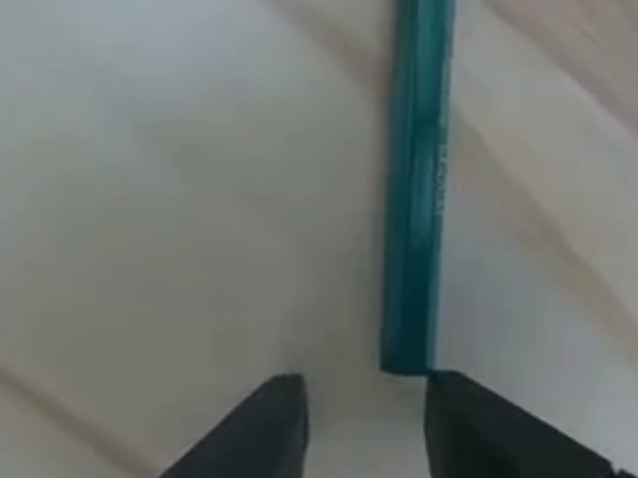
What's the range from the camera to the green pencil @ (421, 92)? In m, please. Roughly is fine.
roughly 0.10m
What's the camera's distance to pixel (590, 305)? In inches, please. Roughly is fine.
roughly 4in
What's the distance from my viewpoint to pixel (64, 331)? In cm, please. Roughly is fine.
roughly 10cm
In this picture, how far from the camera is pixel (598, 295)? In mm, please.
roughly 108mm
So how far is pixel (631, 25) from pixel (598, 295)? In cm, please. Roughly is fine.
roughly 4cm
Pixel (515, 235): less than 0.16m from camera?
yes
